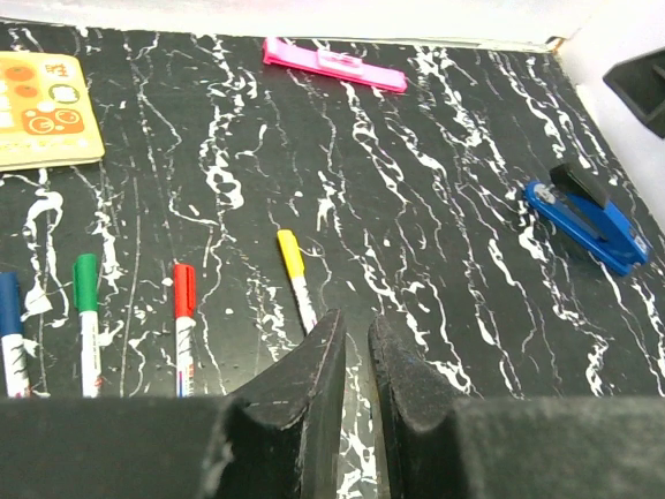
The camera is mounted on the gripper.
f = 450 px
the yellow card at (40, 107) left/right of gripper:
left
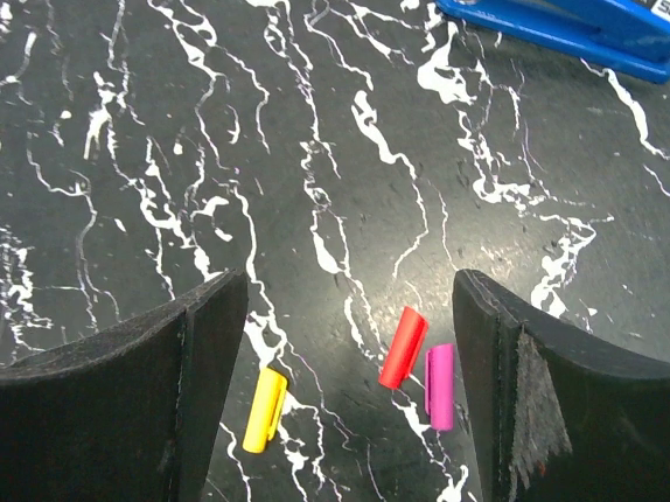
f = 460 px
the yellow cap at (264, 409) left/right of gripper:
left
